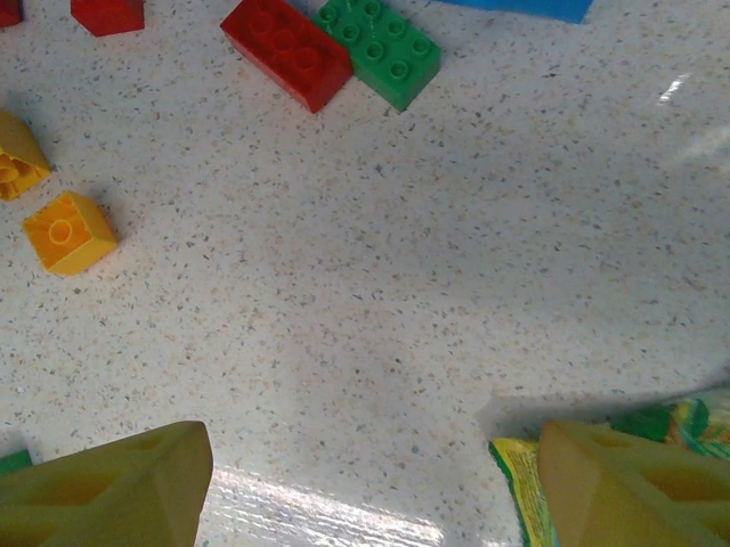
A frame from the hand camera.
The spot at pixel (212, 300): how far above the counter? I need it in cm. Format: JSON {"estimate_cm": 0.0}
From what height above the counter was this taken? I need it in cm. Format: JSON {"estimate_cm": 22.8}
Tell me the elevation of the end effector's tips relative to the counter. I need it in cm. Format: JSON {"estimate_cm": 13.3}
